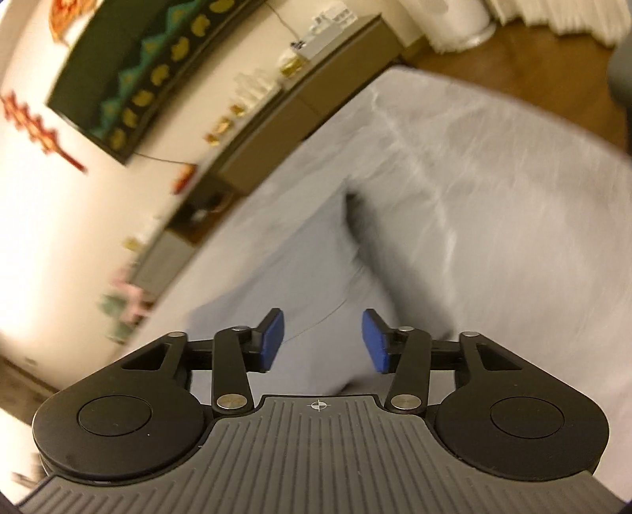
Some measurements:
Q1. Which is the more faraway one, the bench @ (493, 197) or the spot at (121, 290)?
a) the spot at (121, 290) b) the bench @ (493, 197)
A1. a

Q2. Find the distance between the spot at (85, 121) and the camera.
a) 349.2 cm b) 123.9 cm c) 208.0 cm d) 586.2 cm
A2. b

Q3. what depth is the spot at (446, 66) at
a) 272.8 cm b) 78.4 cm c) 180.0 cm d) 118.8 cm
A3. d

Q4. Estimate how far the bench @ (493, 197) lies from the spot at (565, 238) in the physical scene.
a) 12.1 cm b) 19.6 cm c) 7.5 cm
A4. c

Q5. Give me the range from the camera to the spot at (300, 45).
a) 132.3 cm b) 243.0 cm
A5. a

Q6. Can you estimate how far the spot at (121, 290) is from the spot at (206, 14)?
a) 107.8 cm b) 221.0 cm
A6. b

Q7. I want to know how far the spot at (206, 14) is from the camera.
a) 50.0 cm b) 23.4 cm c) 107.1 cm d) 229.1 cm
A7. c

